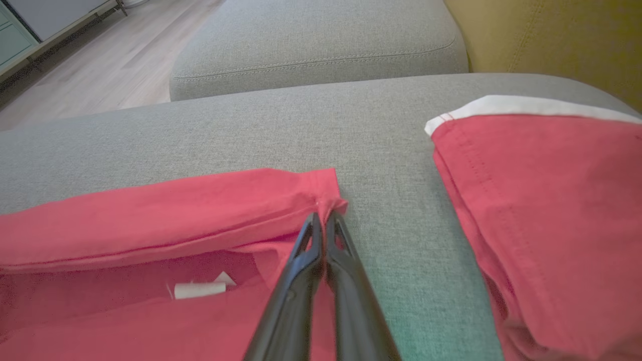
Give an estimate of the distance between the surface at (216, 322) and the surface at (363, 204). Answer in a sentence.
The distance is about 108mm.
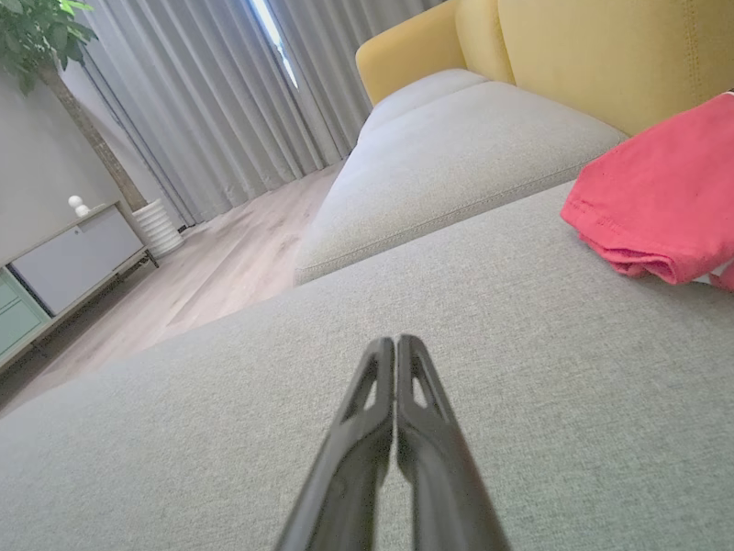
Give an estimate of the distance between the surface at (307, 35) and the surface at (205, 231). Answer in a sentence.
The distance is about 1629mm.
